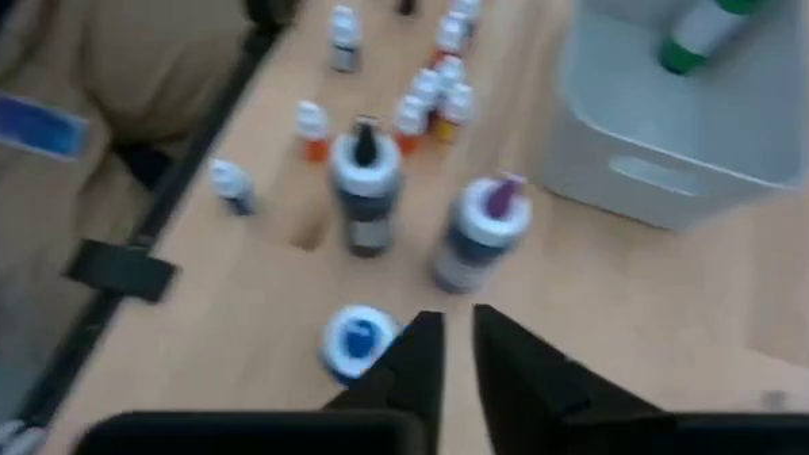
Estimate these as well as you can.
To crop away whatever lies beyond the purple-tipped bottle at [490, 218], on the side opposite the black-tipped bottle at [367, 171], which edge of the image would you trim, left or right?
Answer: Right.
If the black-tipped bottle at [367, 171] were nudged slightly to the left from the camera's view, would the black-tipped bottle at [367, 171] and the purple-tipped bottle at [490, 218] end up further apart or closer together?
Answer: Further apart.
